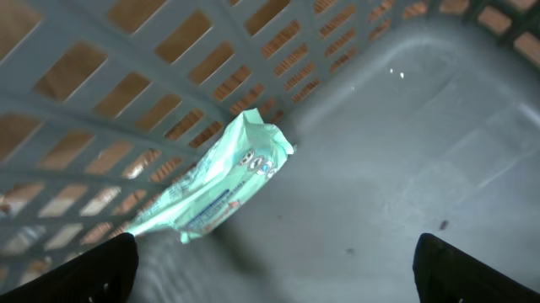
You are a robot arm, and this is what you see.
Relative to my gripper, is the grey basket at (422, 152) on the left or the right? right
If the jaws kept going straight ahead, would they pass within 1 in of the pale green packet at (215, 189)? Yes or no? no
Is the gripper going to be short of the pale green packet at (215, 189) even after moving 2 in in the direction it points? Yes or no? yes
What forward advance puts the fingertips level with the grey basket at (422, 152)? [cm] 11.9 cm
